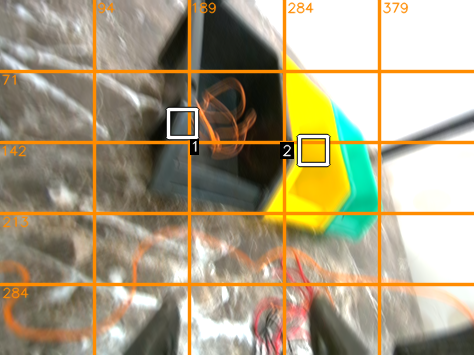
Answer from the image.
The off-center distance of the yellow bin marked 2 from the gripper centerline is 11.1 centimetres to the right.
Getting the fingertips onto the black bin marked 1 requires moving 3.9 centimetres to the left, 5.5 centimetres up and 8.8 centimetres forward.
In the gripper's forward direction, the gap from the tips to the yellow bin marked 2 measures 26.3 centimetres.
